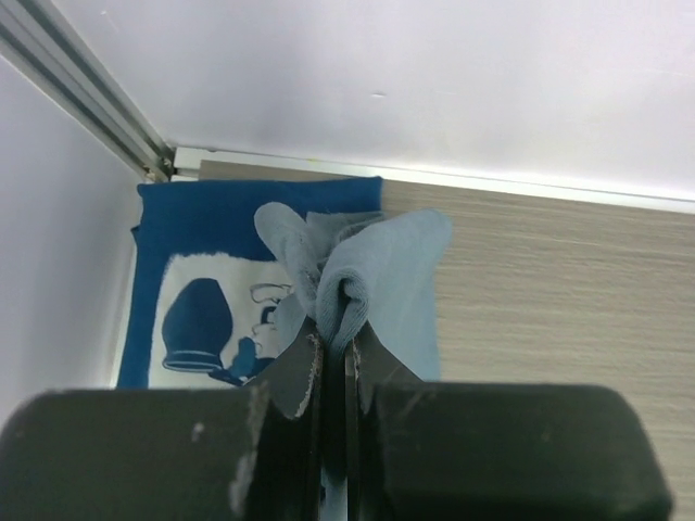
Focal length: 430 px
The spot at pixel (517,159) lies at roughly 37.6cm from the camera.
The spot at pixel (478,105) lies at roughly 30.1cm from the camera.
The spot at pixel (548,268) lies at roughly 40.0cm from the camera.
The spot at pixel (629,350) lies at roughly 39.0cm from the camera.
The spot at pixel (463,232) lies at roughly 40.2cm from the camera.
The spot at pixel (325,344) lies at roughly 11.1cm from the camera.
